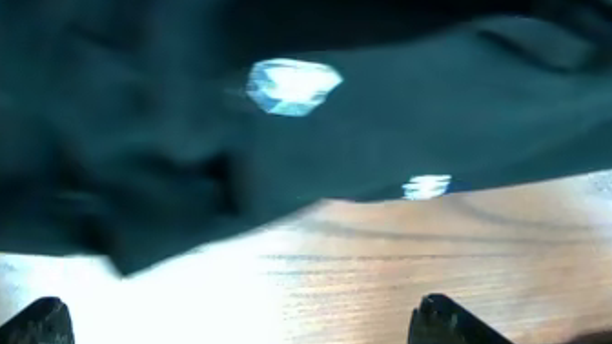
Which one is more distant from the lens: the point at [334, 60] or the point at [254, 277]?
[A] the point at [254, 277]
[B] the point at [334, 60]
[A] the point at [254, 277]
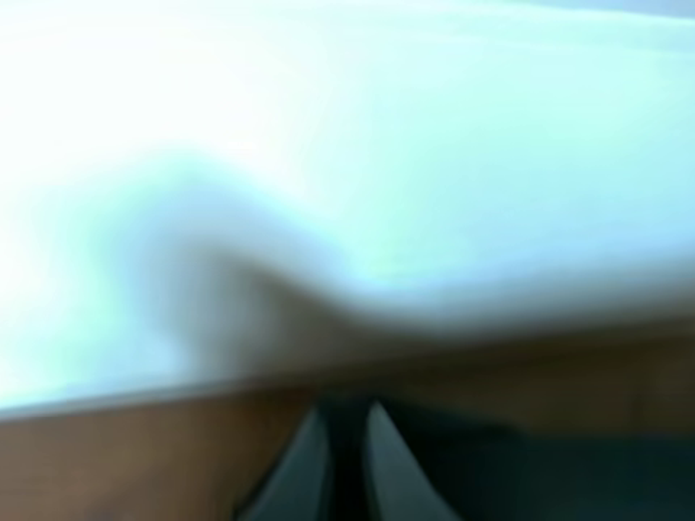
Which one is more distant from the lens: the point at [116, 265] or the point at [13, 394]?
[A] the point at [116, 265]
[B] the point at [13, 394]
[B] the point at [13, 394]
